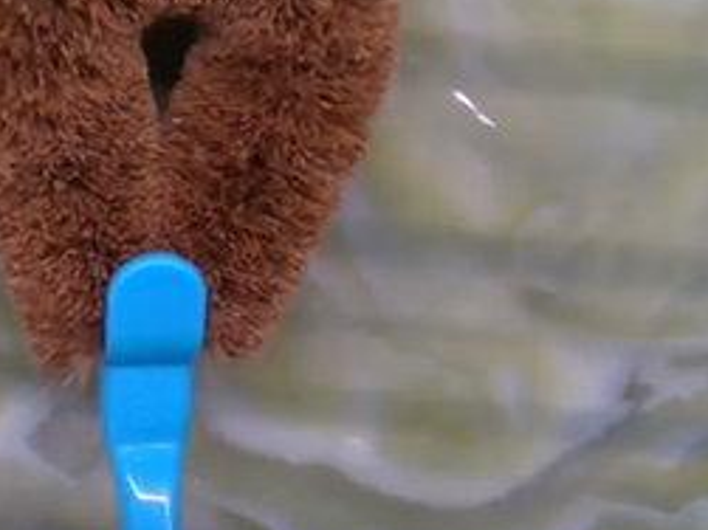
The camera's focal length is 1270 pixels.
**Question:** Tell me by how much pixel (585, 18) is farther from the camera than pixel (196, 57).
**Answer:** 6.6 cm.

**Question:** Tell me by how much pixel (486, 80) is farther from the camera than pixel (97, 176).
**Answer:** 6.6 cm.

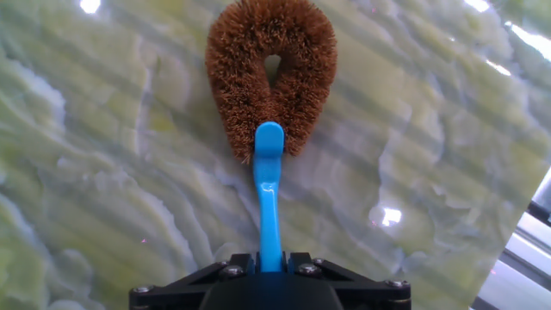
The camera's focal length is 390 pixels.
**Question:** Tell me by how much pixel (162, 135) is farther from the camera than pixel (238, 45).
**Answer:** 6.7 cm.

